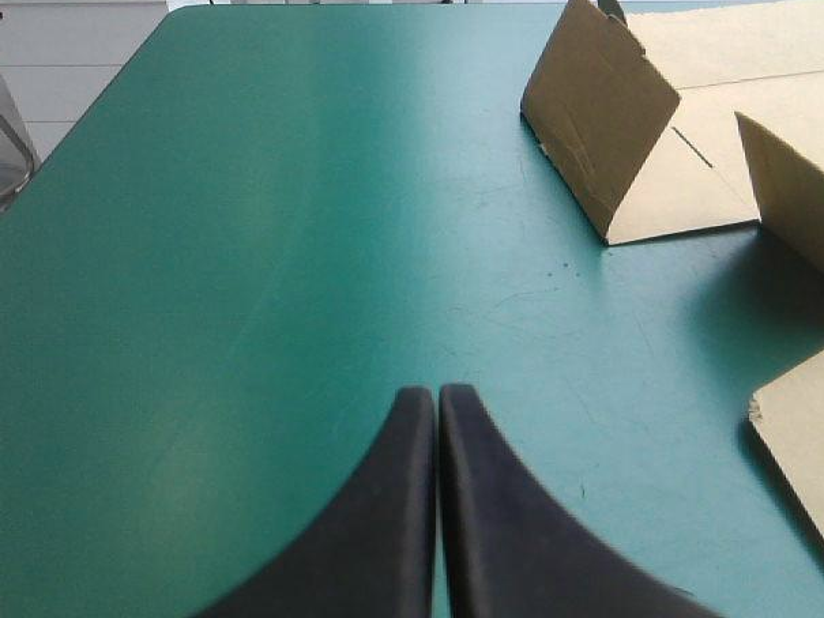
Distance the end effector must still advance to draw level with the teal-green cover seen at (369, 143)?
41.6 centimetres
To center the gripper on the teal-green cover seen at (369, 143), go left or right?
Left
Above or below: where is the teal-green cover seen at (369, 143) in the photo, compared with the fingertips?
Above
